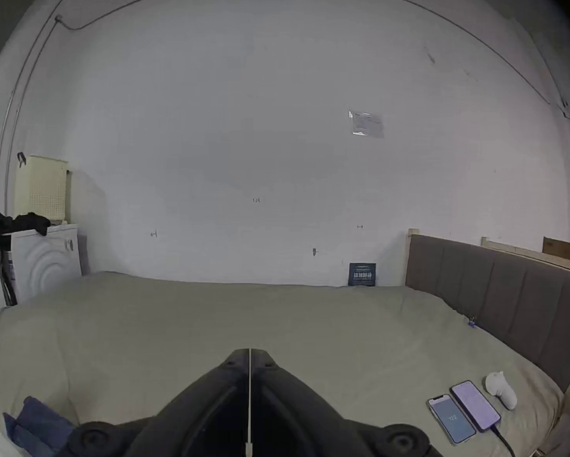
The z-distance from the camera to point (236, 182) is 1.214 meters.
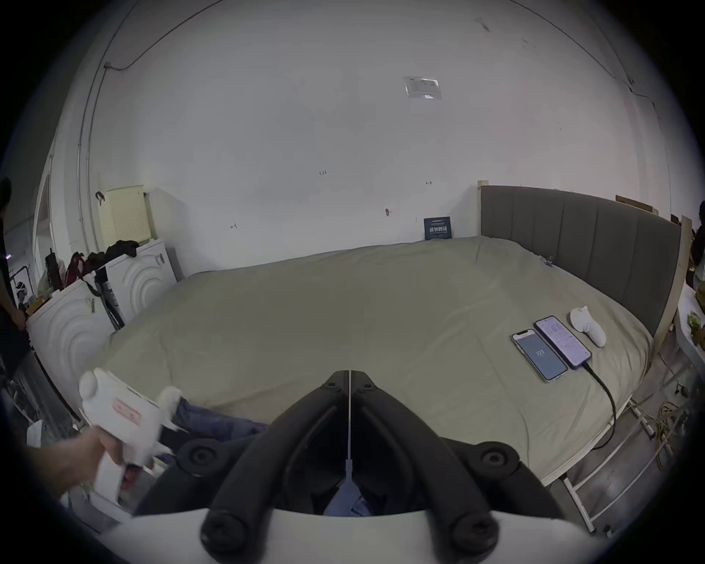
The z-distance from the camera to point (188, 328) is 0.552 meters.
